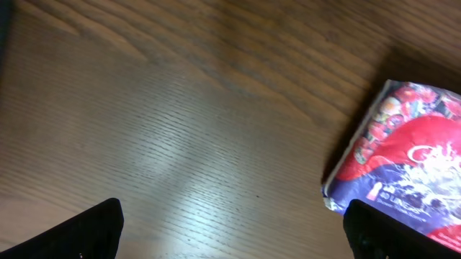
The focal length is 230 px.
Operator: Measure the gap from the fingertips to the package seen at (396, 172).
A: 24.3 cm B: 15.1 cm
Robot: B
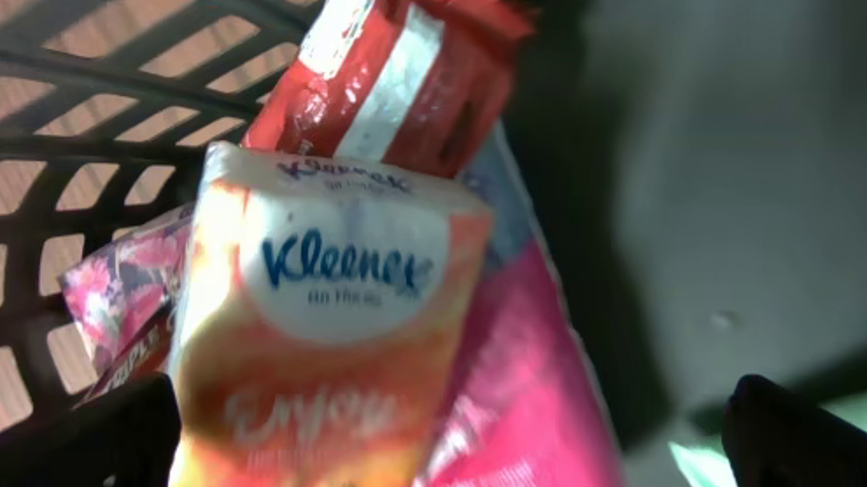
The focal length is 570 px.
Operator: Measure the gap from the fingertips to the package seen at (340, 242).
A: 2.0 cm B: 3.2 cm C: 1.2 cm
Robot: B
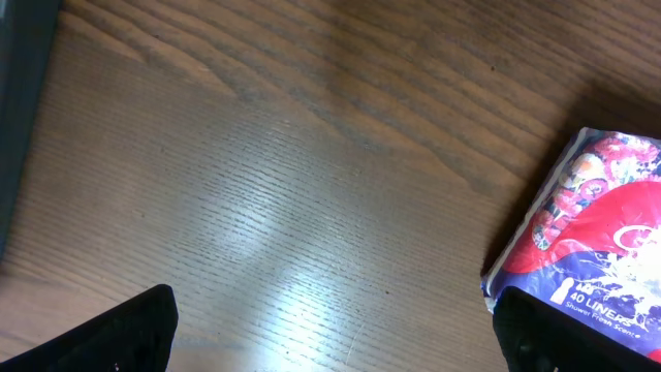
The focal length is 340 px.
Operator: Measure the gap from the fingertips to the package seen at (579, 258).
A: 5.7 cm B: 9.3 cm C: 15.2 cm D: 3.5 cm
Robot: C
